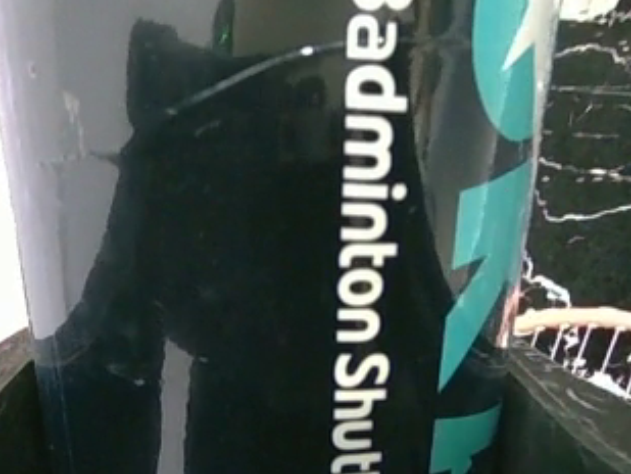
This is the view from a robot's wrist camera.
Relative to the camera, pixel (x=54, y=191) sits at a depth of 83 mm.
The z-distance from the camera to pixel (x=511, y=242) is 93 mm.
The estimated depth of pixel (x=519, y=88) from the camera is 83 mm.
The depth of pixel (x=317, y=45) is 71 mm.
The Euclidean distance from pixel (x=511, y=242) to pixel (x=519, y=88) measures 19 mm.
